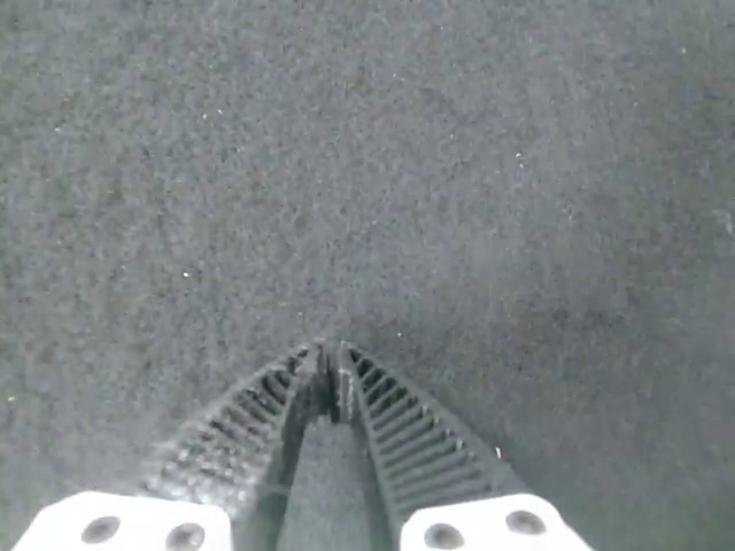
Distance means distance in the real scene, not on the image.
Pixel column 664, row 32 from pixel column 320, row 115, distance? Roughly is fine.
That's roughly 0.12 meters.
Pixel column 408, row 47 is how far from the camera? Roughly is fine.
Maybe 0.18 meters.
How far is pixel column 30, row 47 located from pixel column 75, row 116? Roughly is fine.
Estimated: 0.03 meters.
